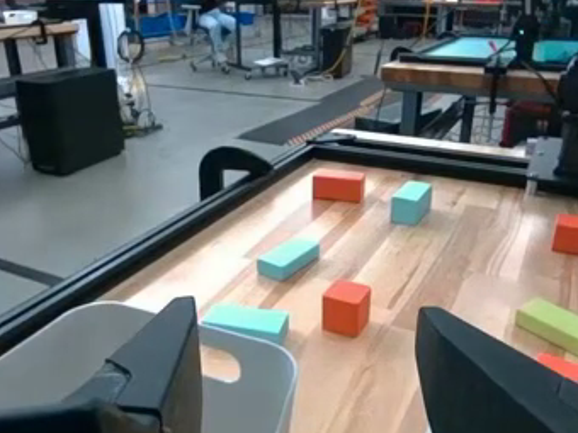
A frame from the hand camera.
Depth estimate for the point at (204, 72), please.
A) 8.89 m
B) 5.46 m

B

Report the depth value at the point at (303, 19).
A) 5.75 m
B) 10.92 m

A

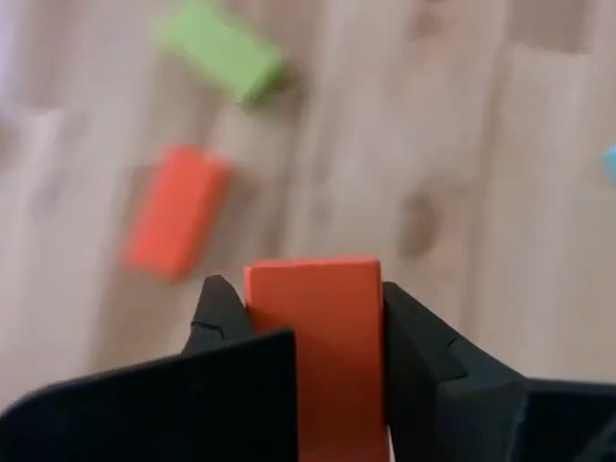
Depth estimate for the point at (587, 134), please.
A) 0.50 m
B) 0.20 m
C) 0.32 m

B

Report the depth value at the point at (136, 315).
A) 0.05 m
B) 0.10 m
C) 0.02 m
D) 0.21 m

D

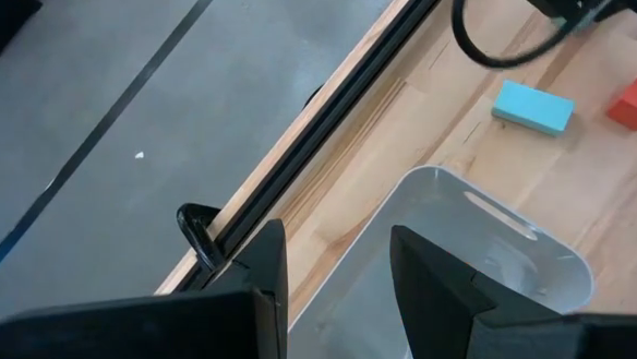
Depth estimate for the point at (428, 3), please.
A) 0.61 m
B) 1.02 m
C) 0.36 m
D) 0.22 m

C

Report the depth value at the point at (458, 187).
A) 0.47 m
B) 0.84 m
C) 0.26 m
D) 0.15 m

C

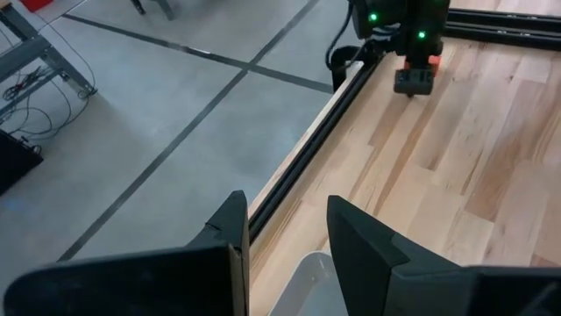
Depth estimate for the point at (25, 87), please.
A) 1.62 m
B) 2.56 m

B

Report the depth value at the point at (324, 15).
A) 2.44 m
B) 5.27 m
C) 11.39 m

A

